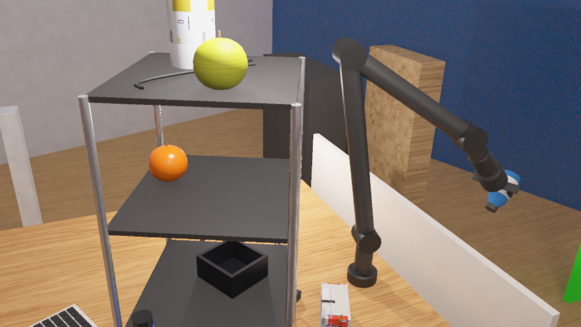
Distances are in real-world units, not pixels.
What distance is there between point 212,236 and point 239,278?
0.678ft

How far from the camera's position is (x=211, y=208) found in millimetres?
789

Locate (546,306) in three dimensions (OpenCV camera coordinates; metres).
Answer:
(0.510, 0.284, 0.961)

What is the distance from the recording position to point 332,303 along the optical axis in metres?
1.11

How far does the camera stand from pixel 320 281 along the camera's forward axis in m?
1.29

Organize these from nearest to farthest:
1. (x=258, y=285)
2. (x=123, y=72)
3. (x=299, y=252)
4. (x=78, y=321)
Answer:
1. (x=123, y=72)
2. (x=258, y=285)
3. (x=78, y=321)
4. (x=299, y=252)

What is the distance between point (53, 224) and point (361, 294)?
979mm

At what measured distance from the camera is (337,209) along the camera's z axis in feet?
5.65

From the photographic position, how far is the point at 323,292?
1.14 meters

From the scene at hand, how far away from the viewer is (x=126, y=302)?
119.8 cm

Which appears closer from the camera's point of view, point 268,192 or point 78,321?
point 268,192

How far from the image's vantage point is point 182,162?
85.4 centimetres

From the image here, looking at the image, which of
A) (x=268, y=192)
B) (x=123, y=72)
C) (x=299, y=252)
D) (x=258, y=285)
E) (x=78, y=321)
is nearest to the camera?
(x=123, y=72)

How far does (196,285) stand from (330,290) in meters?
0.36

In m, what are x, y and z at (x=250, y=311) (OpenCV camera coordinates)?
(-0.072, 0.266, 0.868)

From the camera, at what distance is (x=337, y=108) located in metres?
2.27

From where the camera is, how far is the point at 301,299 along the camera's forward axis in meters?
1.23

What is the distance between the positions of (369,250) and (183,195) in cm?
58.1

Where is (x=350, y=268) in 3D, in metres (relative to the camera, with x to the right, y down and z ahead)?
(0.160, 0.281, 1.290)

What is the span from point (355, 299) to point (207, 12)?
0.80 m

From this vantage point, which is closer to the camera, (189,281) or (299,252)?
(189,281)

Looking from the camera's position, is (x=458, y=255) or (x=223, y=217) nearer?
(x=223, y=217)

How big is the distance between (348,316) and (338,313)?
0.93 inches
